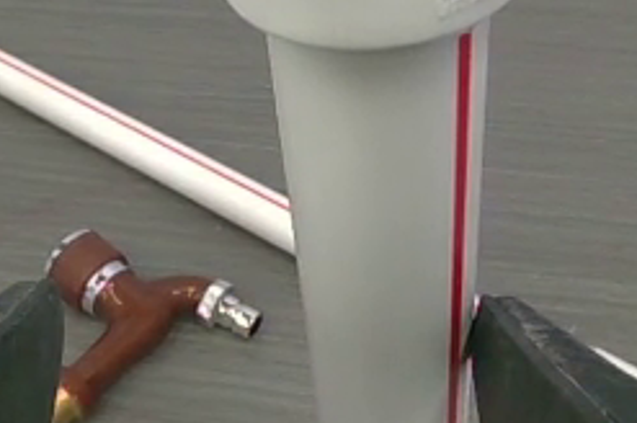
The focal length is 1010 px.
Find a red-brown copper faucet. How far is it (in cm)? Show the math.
Location: (127, 313)
Edge pixels: (84, 230), (147, 354)
Size in pixels = sqrt((147 - 84)**2 + (354 - 230)**2) = 139 px
True size ~ 7.1 cm
Distance from the camera = focal length * true size / size in pixels = 1010 * 7.1 / 139 = 51.6 cm
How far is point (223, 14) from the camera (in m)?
0.70
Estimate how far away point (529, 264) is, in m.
0.53
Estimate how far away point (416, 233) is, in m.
0.13
